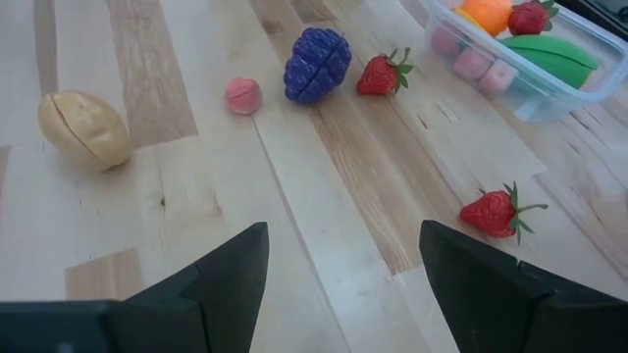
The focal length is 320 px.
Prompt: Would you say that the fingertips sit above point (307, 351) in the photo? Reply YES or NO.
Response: YES.

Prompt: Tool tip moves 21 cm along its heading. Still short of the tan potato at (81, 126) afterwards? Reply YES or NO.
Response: NO.

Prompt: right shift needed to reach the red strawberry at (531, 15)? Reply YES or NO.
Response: YES.

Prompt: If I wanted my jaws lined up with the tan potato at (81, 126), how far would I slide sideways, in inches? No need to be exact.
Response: The horizontal offset in the image from the tool tip to the tan potato at (81, 126) is 6 in left.

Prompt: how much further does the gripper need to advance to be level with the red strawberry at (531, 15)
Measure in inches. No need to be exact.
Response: The red strawberry at (531, 15) lies ahead of the gripper tips, along the gripper axis, by 9 in.

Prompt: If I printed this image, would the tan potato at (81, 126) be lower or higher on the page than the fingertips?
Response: In the image, the tan potato at (81, 126) appears higher than the fingertips.

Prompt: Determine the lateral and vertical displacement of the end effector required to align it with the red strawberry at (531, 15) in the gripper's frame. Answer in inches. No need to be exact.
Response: In gripper coordinates, pointing the fingers straight at the red strawberry at (531, 15) calls for a shift of 7 in right and 4 in up.

